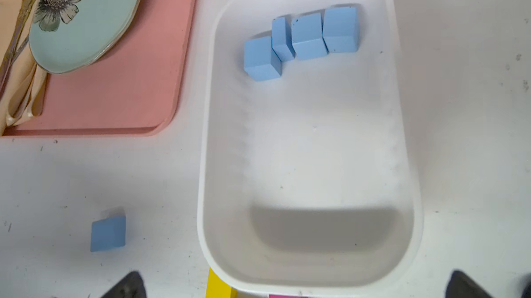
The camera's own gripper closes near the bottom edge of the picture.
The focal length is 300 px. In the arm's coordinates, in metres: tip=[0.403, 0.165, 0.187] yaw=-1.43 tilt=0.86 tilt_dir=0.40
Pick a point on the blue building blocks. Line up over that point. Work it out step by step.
Blue building blocks: at (305, 37)
Spot straight below the gripper: (355, 254)
Gap right in the picture ≈ -0.033 m
Gap up in the picture ≈ 0.180 m
Picture right, in the arm's axes = (cos(yaw), sin(yaw)) = (cos(-1.43), sin(-1.43)) = (0.140, -0.990)
Picture up, in the arm's axes = (-sin(yaw), cos(yaw)) = (0.990, 0.140)
Move = gap right · picture right + gap up · picture up = -0.033 · (0.140, -0.990) + 0.180 · (0.990, 0.140) = (0.174, 0.058) m
Target = tip + move = (0.403, 0.165) + (0.174, 0.058) = (0.577, 0.223) m
Length of the move = √(0.174² + 0.058²) = 0.183 m
Lined up already (within 0.02 m)? 0.183 ≥ 0.02, so no
